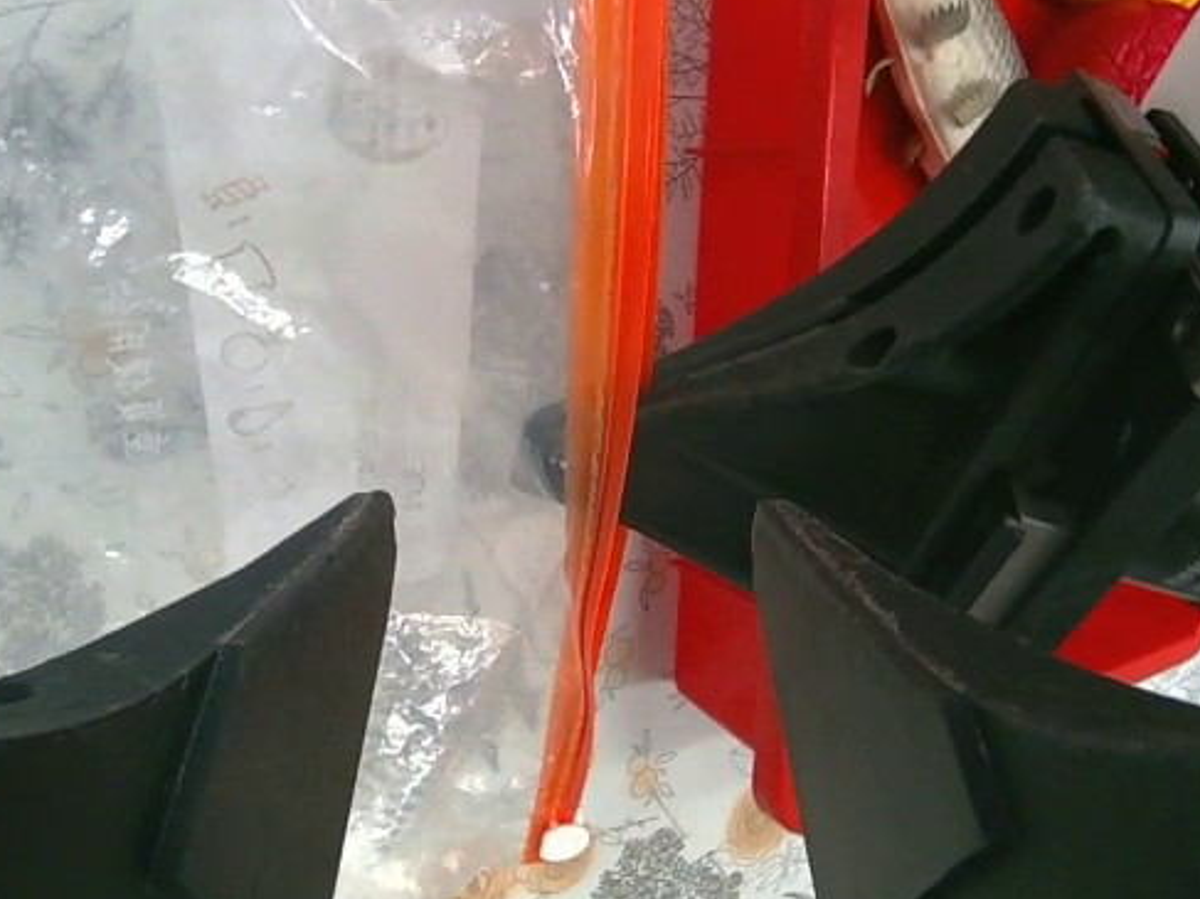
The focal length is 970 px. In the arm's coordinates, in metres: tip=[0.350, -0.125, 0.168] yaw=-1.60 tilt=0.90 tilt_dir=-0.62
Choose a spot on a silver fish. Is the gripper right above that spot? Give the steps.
Silver fish: pixel (957, 60)
Spot straight below the gripper: (267, 392)
Error right in the picture ≈ 0.230 m
Error up in the picture ≈ 0.106 m
Picture right, in the arm's axes = (cos(yaw), sin(yaw)) = (cos(-1.60), sin(-1.60)) = (-0.029, -1.000)
Picture up, in the arm's axes = (-sin(yaw), cos(yaw)) = (1.000, -0.029)
Move = error right × picture right + error up × picture up = 0.230 × (-0.029, -1.000) + 0.106 × (1.000, -0.029) = (0.099, -0.233) m
Target = tip + move = (0.350, -0.125) + (0.099, -0.233) = (0.449, -0.358) m
Length of the move = √(0.099² + (-0.233)²) = 0.253 m
Lined up (within 0.02 m)? 0.253 ≥ 0.02, so no
